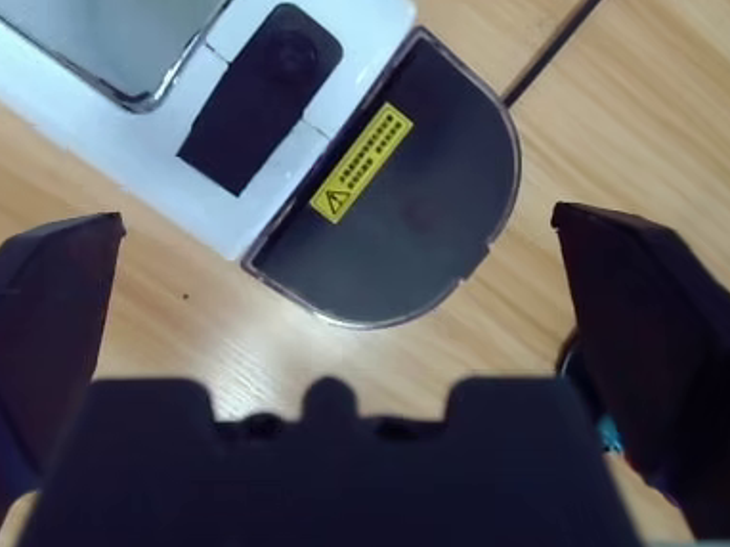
1. What is the distance between the camera and the spot at pixel 199,377 (centimetres)? A rough figure will do.
38 cm
2. closer to camera: the spot at pixel 478,228 or the spot at pixel 407,358?
The spot at pixel 478,228
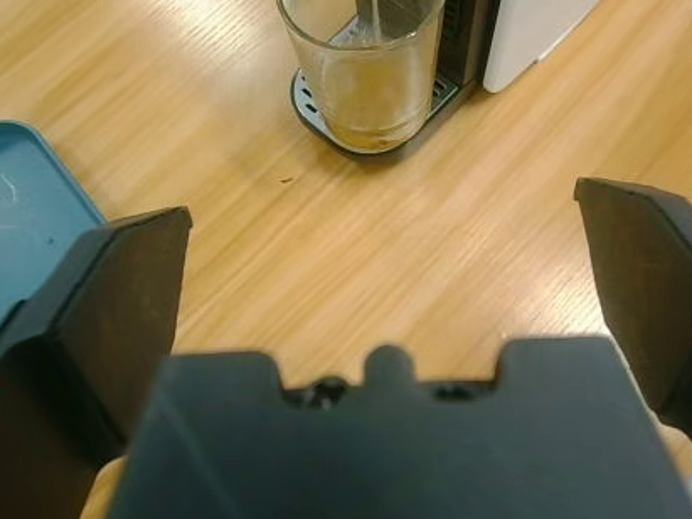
3. What is the distance between the camera and the spot at pixel 477,83 (centimetres)? A rough figure will do.
29 cm
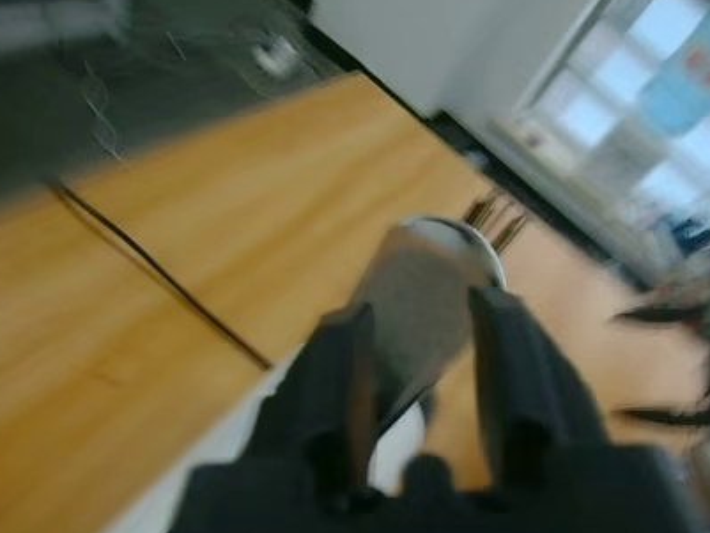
4. What is the distance between the camera and the spot at pixel 562,151 (centimetres)? A rough figure will do.
251 cm
